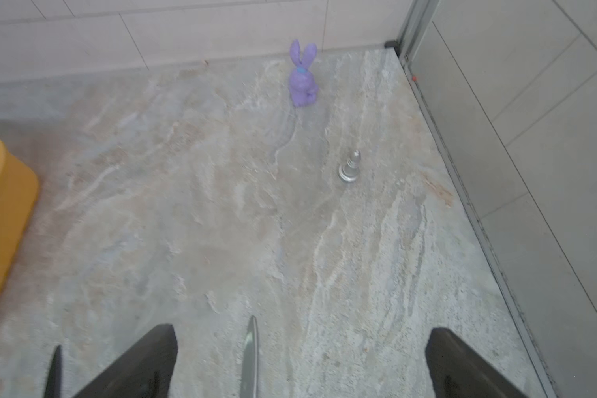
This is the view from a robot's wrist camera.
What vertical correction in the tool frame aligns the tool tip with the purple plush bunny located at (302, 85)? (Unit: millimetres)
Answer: Move the gripper 38 millimetres up.
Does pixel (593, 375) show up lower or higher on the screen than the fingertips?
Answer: Pixel (593, 375) is lower in the picture.
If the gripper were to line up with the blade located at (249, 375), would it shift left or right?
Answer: Left!
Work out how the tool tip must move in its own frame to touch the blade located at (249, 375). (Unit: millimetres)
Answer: Move the gripper 52 millimetres left, 194 millimetres down and 99 millimetres forward.
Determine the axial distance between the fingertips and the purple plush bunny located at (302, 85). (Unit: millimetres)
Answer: Close to 333 millimetres.
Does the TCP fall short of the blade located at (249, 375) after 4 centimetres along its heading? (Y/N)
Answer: Y.
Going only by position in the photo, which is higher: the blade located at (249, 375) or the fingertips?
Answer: The fingertips are higher in the photo.
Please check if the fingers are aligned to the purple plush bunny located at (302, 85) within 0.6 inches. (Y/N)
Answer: N.
